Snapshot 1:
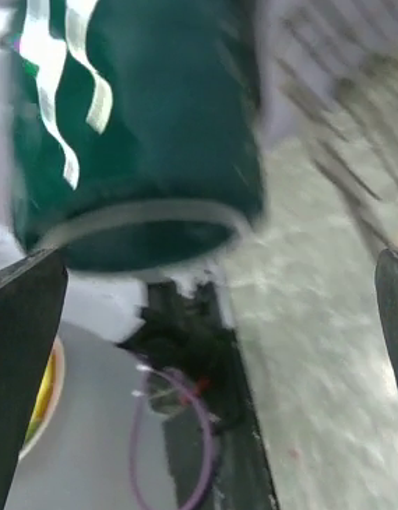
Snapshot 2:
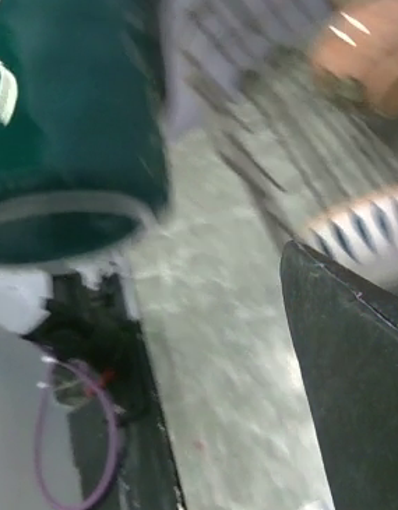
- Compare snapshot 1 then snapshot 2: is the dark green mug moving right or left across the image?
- Left.
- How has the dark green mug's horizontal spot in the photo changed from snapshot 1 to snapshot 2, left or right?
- Left.
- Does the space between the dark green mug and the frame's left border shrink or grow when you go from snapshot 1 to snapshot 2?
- Shrink.
